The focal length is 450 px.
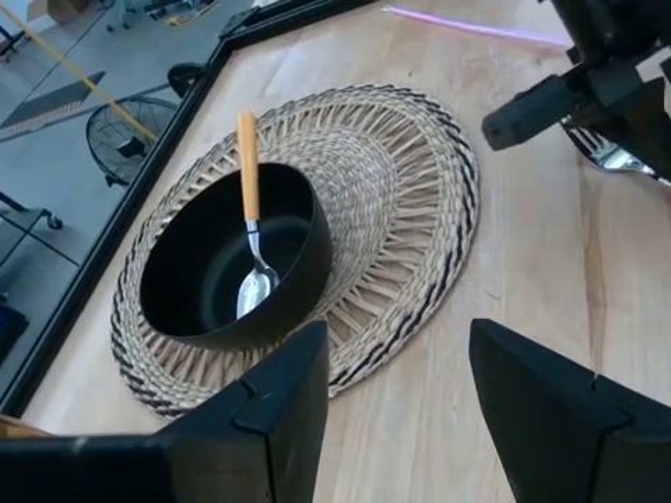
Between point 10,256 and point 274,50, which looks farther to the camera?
point 10,256

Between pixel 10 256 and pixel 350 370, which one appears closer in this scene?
pixel 350 370

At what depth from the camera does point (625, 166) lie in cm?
29.3

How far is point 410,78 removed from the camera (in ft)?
1.54

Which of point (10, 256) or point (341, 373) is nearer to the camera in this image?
point (341, 373)

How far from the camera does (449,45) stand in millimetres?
476

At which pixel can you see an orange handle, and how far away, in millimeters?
(248,166), 373 millimeters

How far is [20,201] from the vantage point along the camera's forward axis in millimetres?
3350

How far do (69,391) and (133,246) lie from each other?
0.538 ft

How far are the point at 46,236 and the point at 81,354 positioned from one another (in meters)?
2.81

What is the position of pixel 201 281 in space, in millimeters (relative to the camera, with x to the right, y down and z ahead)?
(-117, 27, 402)

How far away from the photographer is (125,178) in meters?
1.98

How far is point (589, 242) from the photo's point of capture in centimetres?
27.8

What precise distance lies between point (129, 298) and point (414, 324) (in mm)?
308

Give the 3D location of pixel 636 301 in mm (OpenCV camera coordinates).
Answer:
(169, 28, 245)

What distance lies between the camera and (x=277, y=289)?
0.29 m

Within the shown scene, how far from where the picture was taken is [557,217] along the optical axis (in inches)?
11.76

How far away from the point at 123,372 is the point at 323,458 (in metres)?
0.22
